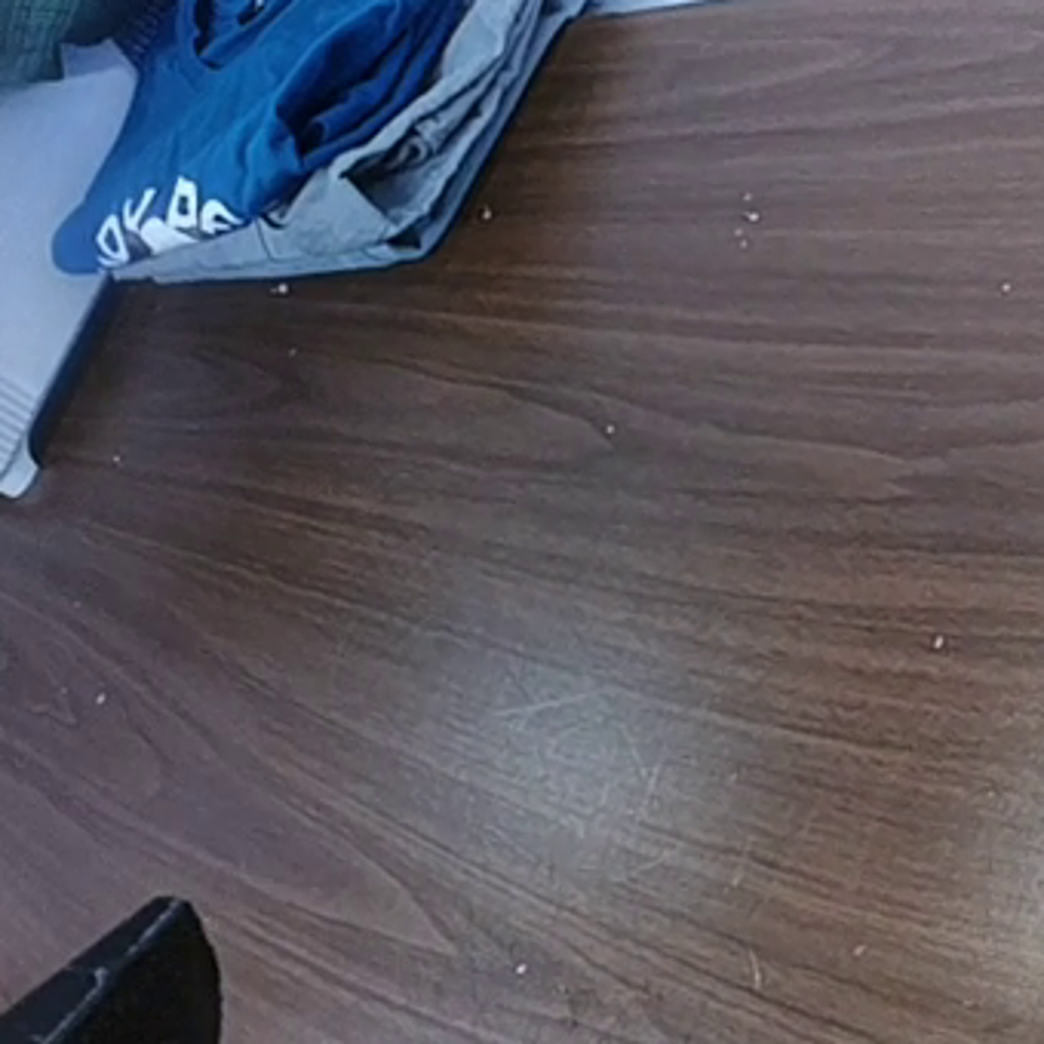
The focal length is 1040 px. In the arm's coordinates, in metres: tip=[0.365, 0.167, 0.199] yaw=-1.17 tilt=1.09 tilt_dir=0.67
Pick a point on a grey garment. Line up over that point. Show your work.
Grey garment: pixel (385, 201)
Going straight down, the gripper lands at: (999, 999)
Error right in the picture: about -0.203 m
Error up in the picture: about 0.339 m
Picture right, in the arm's axes = (cos(yaw), sin(yaw)) = (cos(-1.17), sin(-1.17)) = (0.390, -0.921)
Picture up, in the arm's axes = (-sin(yaw), cos(yaw)) = (0.921, 0.390)
Move = error right * picture right + error up * picture up = -0.203 * (0.390, -0.921) + 0.339 * (0.921, 0.390) = (0.233, 0.319) m
Target = tip + move = (0.365, 0.167) + (0.233, 0.319) = (0.598, 0.486) m
Length of the move = sqrt(0.233^2 + 0.319^2) = 0.395 m
Lined up to begin with (within 0.02 m)? 0.395 >= 0.02, so no
